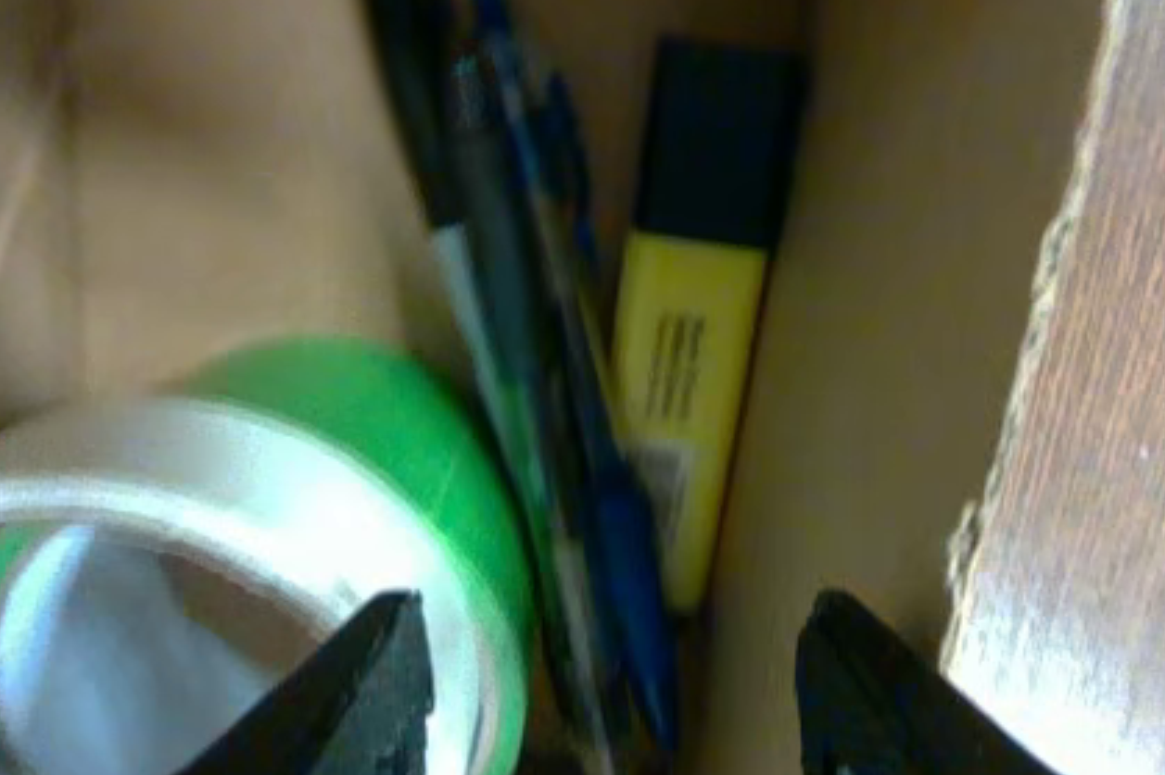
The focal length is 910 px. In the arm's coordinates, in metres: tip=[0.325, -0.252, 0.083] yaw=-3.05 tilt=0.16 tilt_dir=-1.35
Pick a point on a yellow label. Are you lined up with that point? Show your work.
Yellow label: at (688, 301)
Where the gripper would land: (635, 373)
Gap right in the picture: about 0.009 m
Gap up in the picture: about 0.014 m
Picture right, in the arm's axes = (cos(yaw), sin(yaw)) = (cos(-3.05), sin(-3.05)) = (-0.996, -0.091)
Picture up, in the arm's axes = (-sin(yaw), cos(yaw)) = (0.091, -0.996)
Move = gap right * picture right + gap up * picture up = 0.009 * (-0.996, -0.091) + 0.014 * (0.091, -0.996) = (-0.008, -0.015) m
Target = tip + move = (0.325, -0.252) + (-0.008, -0.015) = (0.317, -0.267) m
Distance to move = sqrt((-0.008)^2 + (-0.015)^2) = 0.017 m
Lined up (within 0.02 m)? 0.017 < 0.02, so yes
